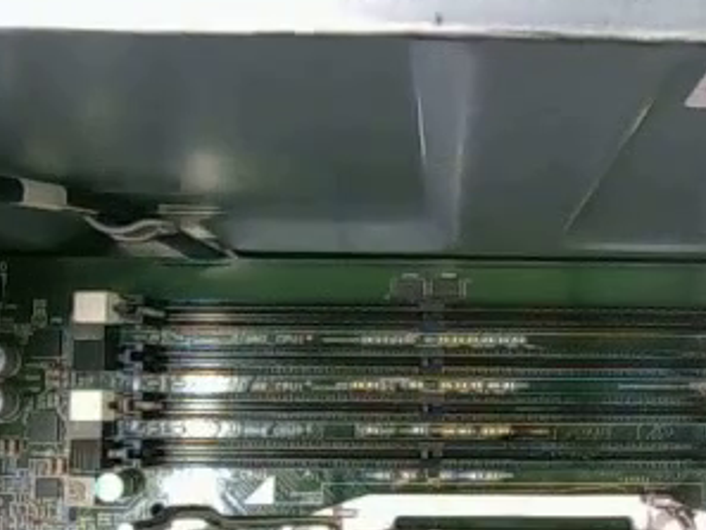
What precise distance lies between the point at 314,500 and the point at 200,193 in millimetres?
76

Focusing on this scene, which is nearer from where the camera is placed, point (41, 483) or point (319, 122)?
point (319, 122)

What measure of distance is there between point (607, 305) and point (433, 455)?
0.171 feet

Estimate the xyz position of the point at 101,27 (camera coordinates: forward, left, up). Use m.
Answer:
(0.070, 0.017, 0.016)

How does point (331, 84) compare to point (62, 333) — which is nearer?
point (331, 84)

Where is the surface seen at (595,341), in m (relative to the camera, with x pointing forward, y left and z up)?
(0.208, -0.055, -0.017)

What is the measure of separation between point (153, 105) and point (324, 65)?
0.032m

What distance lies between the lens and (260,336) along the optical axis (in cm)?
21.7

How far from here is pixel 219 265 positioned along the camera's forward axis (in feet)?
0.727

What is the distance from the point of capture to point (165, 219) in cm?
20.1

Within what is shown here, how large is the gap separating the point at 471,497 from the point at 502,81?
0.123m

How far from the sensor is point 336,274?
0.218 metres

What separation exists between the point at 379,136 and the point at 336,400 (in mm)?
93

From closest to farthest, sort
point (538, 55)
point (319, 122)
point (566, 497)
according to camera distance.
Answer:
point (538, 55) < point (319, 122) < point (566, 497)

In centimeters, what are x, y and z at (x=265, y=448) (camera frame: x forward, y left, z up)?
(21.4, 1.9, -4.1)

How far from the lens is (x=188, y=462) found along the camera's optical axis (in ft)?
0.703

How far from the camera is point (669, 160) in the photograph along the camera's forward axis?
0.137 meters

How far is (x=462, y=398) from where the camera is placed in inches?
8.26

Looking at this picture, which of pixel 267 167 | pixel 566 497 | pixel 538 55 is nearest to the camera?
pixel 538 55

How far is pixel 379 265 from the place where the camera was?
8.58 inches

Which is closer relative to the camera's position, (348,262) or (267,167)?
(267,167)

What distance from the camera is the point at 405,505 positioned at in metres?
0.207

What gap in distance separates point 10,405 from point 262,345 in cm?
5.7
